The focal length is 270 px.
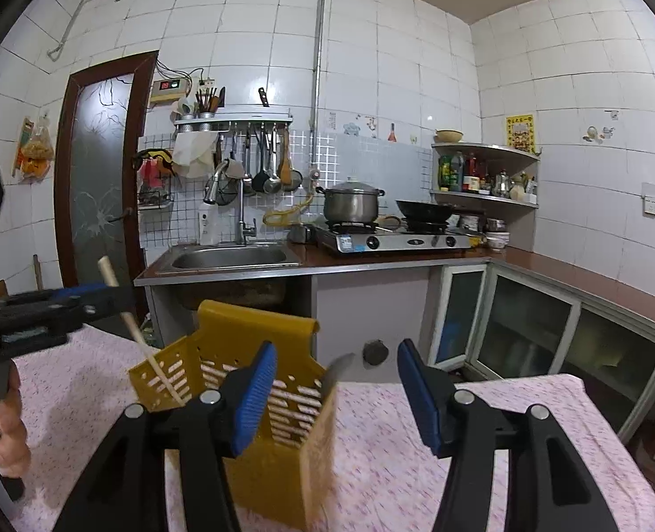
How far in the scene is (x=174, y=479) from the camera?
6.74 inches

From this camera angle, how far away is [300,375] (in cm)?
19.1

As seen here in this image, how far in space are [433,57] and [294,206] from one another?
1.510 meters

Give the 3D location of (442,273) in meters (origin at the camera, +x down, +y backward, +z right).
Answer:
(0.029, -1.122, 0.501)

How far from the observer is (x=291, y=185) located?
1.324 m

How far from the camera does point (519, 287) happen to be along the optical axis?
1052 mm

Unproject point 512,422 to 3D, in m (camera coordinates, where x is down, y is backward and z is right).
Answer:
(0.051, -0.063, 0.060)

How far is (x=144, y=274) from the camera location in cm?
76.9

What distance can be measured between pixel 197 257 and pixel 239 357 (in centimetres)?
100.9

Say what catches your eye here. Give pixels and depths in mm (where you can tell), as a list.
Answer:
- corner shelf [486,177]: 1496 mm
- gas stove [396,238]: 1074 mm
- sink [232,259]

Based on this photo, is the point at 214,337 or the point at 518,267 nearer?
the point at 214,337

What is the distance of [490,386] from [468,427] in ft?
1.138

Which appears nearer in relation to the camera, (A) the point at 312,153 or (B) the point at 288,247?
(B) the point at 288,247

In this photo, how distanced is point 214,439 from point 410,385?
0.241 ft

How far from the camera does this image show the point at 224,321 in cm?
20.0

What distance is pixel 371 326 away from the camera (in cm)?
113.5

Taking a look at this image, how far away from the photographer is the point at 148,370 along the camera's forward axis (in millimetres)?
173

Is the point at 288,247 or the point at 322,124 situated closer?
the point at 288,247
